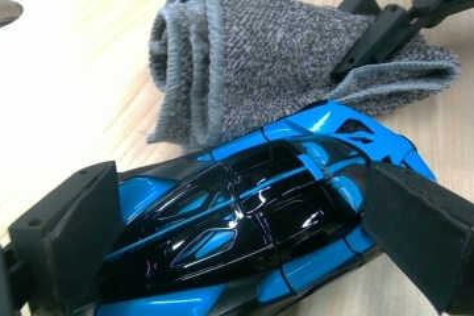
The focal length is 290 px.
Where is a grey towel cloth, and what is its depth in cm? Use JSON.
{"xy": [246, 54], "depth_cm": 11.6}
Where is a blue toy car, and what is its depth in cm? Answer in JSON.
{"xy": [242, 233], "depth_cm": 9.1}
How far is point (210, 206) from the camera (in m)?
0.096
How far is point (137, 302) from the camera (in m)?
0.074
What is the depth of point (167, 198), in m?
0.099
